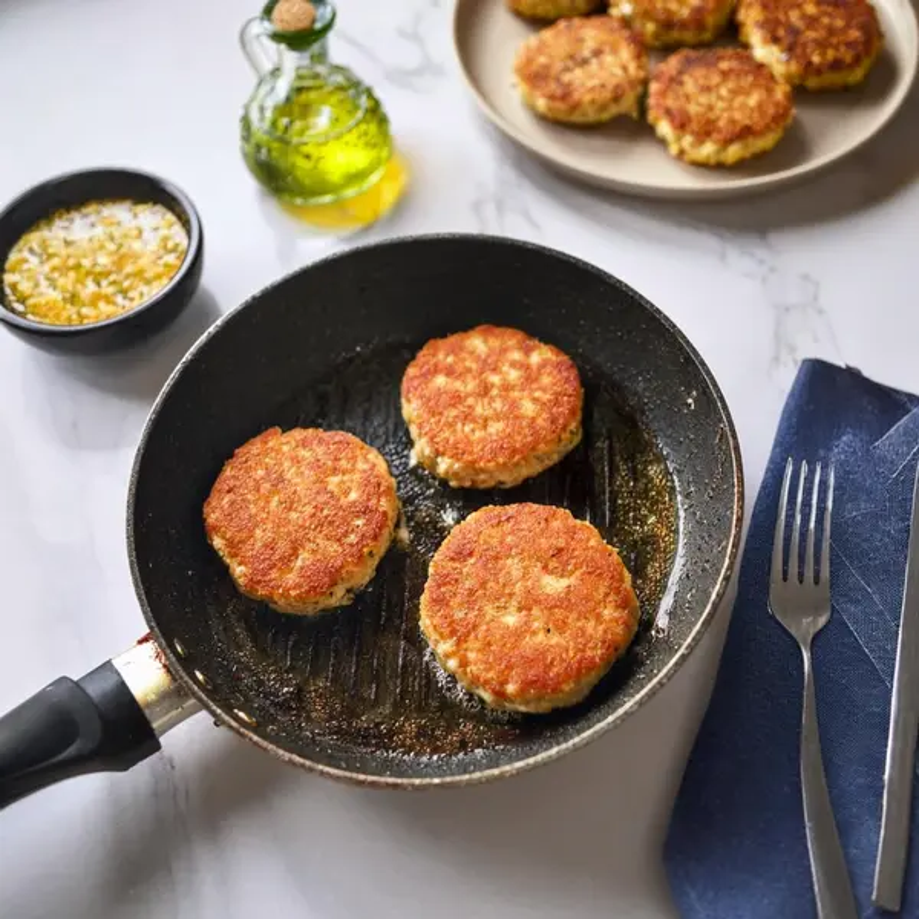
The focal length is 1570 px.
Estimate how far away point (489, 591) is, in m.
0.64
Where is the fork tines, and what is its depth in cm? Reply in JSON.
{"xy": [795, 542], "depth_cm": 65.1}
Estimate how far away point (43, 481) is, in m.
0.73
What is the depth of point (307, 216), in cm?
81.9
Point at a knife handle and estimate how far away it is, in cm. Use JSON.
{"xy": [896, 809], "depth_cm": 58.5}
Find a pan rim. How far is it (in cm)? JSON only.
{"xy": [558, 748], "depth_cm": 57.2}
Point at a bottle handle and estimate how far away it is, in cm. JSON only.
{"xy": [258, 46], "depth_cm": 84.9}
